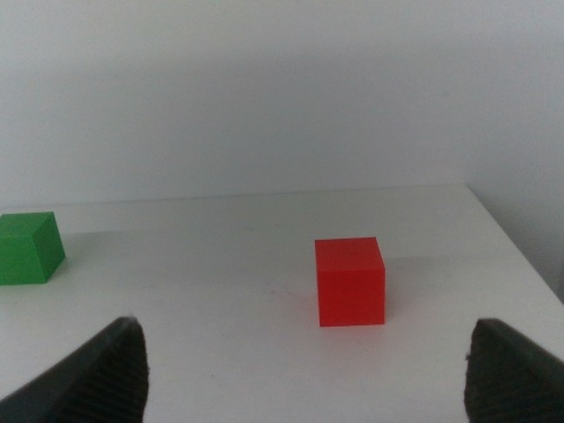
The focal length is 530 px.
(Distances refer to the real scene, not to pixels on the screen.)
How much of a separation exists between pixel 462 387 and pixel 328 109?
1.203 feet

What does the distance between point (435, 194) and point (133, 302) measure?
36.6 cm

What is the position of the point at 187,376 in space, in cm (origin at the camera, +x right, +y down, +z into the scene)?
(-6.6, 11.4, 36.7)

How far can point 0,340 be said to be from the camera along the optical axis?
16.42 inches

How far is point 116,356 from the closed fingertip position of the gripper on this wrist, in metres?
0.042

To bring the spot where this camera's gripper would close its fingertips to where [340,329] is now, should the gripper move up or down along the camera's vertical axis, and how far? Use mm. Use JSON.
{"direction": "down", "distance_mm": 57}

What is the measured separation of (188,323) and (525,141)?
0.456m

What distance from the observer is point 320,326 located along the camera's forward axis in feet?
1.344

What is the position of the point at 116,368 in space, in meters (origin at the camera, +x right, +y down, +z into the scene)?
(-0.031, 0.029, 0.098)

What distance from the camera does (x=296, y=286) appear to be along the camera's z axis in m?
0.465

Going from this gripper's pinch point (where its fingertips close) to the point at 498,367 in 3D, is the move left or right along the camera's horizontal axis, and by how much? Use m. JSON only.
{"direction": "right", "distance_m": 0.036}

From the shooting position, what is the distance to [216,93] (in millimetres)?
612

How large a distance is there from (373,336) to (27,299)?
1.000 ft

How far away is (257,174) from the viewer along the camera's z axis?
2.148 feet

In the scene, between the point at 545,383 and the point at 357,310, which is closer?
the point at 545,383

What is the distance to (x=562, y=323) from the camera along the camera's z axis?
39.7 centimetres

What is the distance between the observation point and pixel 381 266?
0.386 metres

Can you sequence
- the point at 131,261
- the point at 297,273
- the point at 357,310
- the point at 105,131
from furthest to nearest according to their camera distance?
the point at 105,131 > the point at 131,261 > the point at 297,273 > the point at 357,310

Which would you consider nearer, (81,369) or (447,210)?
(81,369)

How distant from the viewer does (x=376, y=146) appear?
641 millimetres

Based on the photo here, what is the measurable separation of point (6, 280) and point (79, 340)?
13.4 centimetres

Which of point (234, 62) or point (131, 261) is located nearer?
point (131, 261)

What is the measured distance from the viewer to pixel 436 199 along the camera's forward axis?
0.616m

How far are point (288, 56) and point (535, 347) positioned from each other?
0.534 m

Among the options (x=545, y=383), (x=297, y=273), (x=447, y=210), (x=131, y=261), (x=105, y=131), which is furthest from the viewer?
(x=105, y=131)

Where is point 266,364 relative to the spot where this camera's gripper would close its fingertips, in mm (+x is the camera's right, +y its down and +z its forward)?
(-17, 75, 255)

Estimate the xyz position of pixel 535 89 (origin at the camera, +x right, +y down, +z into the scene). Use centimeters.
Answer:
(28.7, -13.8, 61.1)
